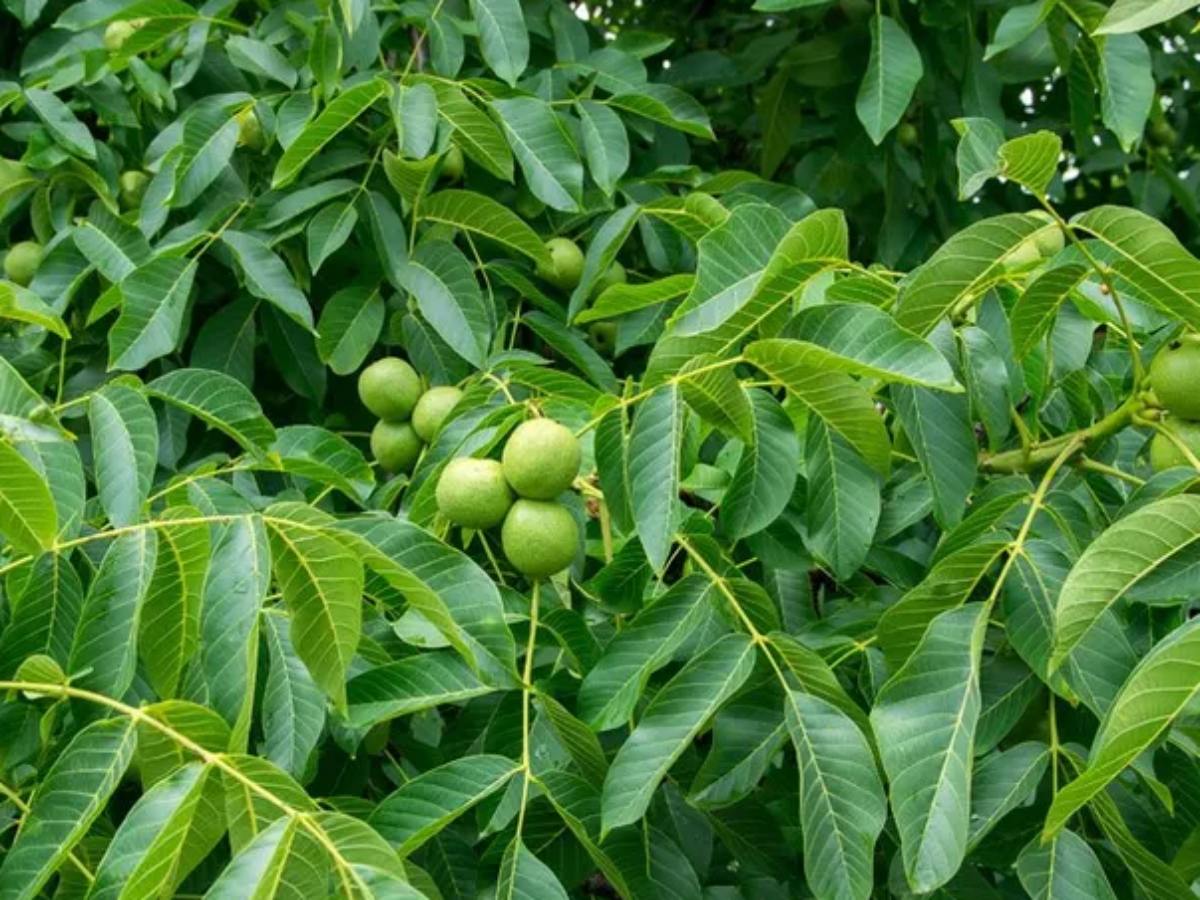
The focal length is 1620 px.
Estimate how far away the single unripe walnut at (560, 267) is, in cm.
260.3
